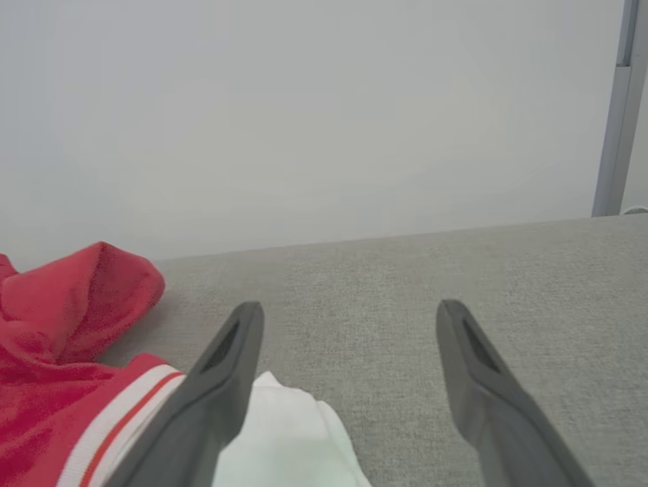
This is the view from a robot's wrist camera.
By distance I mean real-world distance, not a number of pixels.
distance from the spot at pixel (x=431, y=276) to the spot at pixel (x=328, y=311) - 7.9 cm
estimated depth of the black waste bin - not in frame
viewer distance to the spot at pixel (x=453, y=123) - 48.6 cm
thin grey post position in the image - (x=621, y=101)
